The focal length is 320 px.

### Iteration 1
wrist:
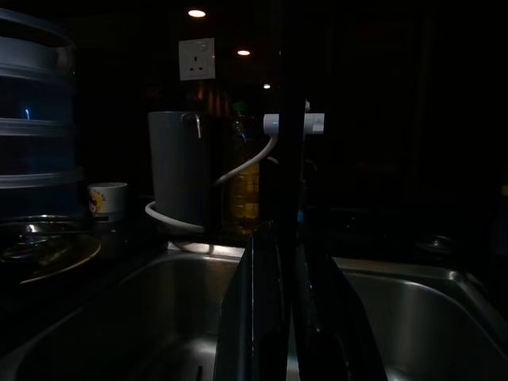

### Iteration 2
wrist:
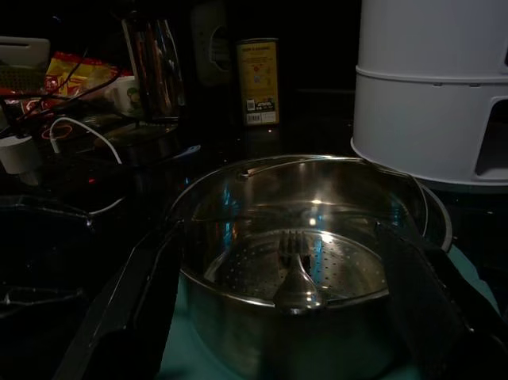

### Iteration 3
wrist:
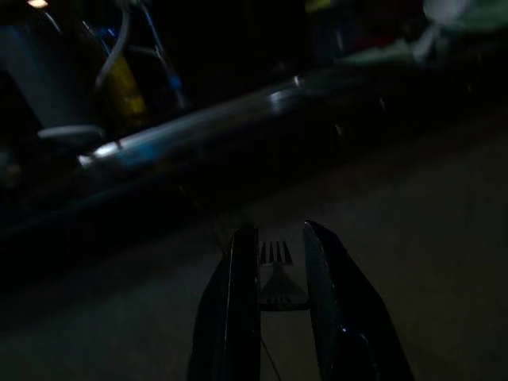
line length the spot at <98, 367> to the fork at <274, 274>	41.6 centimetres
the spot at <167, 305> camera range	39.2 centimetres
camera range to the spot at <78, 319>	38.0 centimetres
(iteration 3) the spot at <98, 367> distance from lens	39.3 centimetres
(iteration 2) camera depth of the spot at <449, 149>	31.6 centimetres
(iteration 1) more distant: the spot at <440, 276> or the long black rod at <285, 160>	The spot at <440, 276>
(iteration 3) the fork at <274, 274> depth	9.0 centimetres
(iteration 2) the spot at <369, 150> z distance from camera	38.2 centimetres
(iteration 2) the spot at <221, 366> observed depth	15.0 centimetres
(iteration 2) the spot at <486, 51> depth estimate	27.4 centimetres
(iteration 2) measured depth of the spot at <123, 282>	7.4 centimetres
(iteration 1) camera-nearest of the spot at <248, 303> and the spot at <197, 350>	The spot at <248, 303>
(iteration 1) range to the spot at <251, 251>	8.5 centimetres
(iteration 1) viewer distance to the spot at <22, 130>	60.1 centimetres
